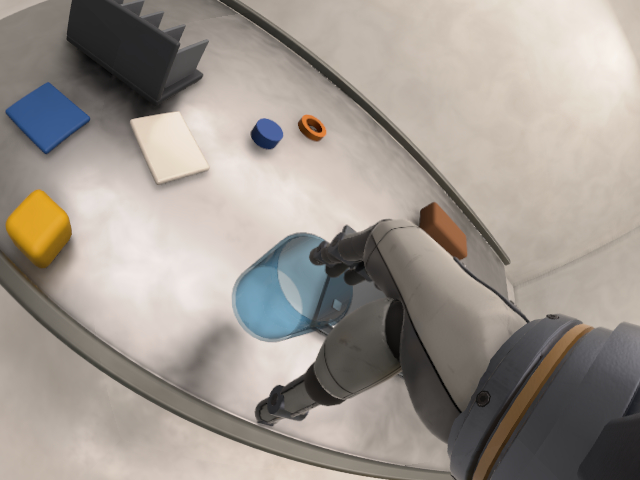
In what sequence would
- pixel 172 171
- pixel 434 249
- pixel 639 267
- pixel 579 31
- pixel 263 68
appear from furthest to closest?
pixel 639 267, pixel 579 31, pixel 263 68, pixel 172 171, pixel 434 249

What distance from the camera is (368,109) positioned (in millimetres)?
663

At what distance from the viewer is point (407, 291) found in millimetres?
95

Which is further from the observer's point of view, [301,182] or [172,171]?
[301,182]

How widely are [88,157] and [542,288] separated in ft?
14.357

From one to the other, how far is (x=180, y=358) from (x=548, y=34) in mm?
2885

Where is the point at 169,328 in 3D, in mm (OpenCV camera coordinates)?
(-135, 79, 233)

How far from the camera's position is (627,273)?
2.065 metres

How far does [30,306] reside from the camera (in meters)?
0.142

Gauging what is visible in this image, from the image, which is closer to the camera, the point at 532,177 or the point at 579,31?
the point at 579,31

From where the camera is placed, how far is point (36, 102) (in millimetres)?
198

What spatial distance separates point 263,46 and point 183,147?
38.5 centimetres

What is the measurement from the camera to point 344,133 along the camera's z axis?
1.830 feet

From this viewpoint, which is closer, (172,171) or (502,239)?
(172,171)

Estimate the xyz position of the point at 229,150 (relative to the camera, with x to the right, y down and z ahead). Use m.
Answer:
(-0.119, -0.117, 0.361)

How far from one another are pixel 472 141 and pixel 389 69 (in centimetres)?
101.4

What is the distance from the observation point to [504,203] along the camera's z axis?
2.730m

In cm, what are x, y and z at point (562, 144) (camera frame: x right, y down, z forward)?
(230.9, -90.9, 202.9)

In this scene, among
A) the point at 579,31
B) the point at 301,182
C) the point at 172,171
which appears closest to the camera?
the point at 172,171

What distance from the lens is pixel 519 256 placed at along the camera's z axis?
315.5cm

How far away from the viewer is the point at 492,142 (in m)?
2.324

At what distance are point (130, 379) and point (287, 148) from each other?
369mm

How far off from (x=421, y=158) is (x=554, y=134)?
2435mm
